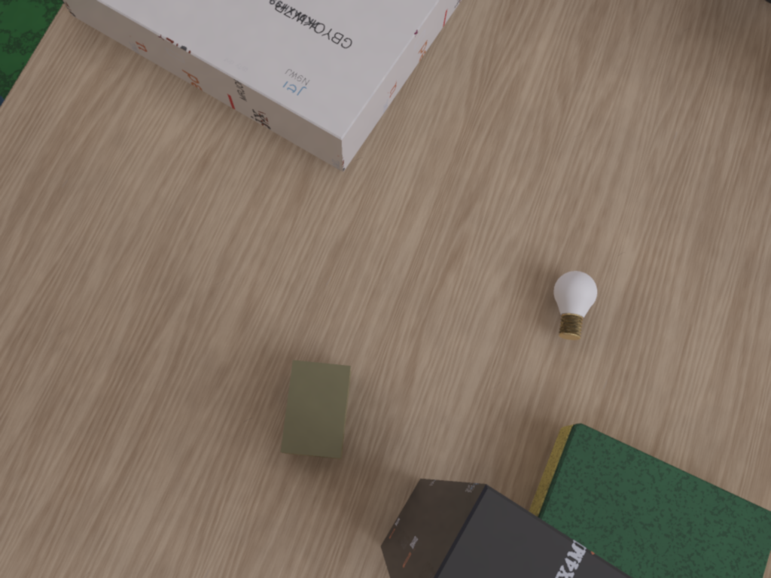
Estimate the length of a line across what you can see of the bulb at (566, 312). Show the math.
Real size ≈ 3.6 cm
Edges: (558, 334), (582, 272)
Size in the image = √((582 − 558)² + (334 − 272)²) = 66 px
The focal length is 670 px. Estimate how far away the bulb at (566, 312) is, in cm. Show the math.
Distance from the camera = focal length × real size / size in the image = 670 × 3.6 / 66 = 36.5 cm
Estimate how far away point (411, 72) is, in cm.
41.1
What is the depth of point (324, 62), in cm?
36.6
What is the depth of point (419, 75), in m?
0.412
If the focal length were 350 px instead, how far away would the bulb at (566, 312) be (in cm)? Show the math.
Distance from the camera = focal length × real size / size in the image = 350 × 3.6 / 66 = 19.1 cm
